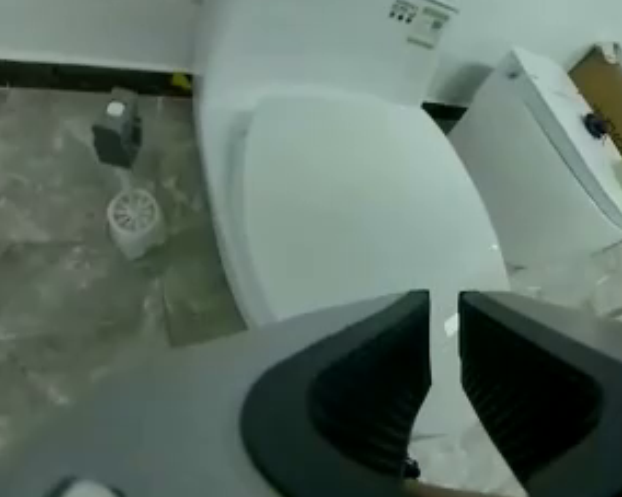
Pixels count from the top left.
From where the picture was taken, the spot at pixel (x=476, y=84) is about 1078 mm away.
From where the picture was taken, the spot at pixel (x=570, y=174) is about 685 mm away.
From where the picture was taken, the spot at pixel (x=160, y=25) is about 683 mm away.
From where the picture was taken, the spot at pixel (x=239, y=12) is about 369 mm away.
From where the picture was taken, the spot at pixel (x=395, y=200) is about 443 mm away.
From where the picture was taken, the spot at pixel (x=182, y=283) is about 762 mm away.
